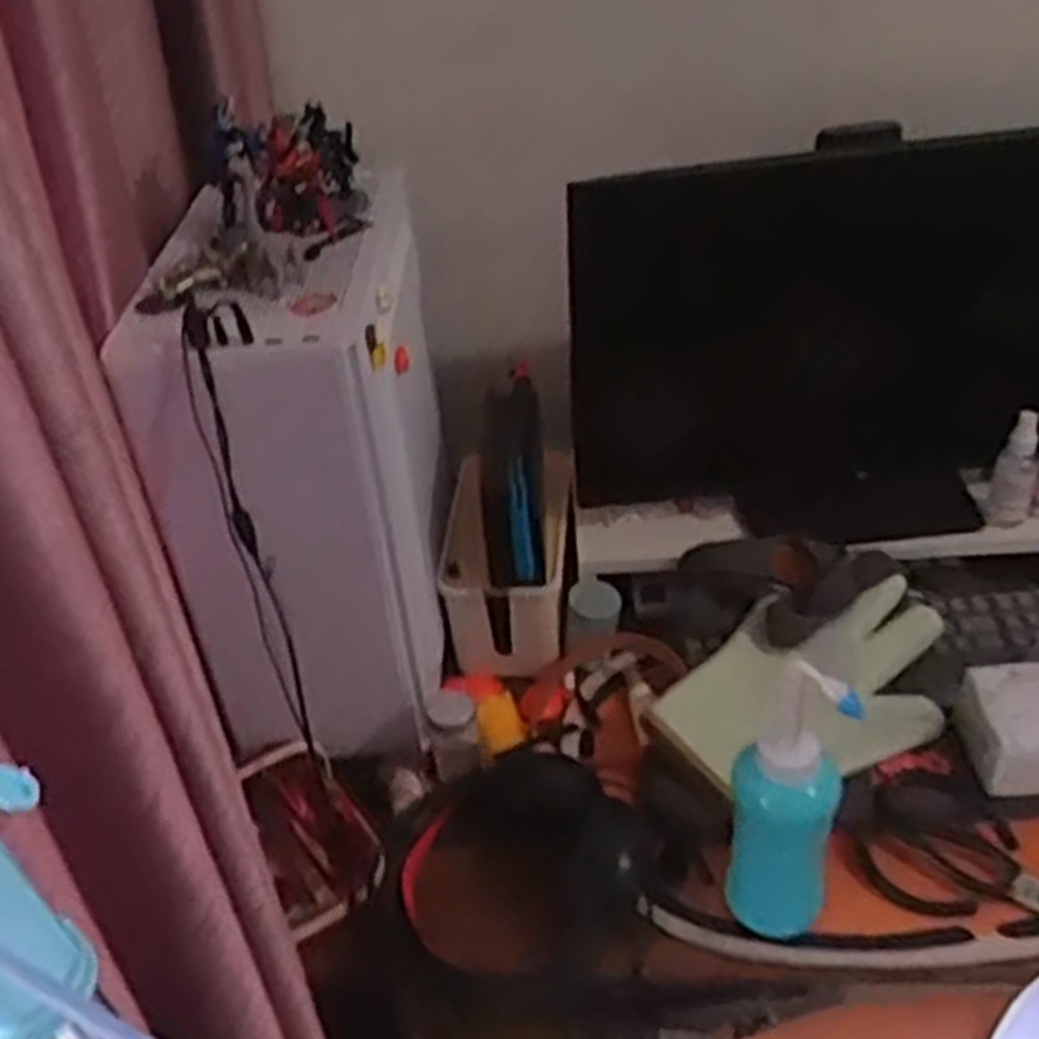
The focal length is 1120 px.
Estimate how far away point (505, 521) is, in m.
1.030
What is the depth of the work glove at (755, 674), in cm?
95.1
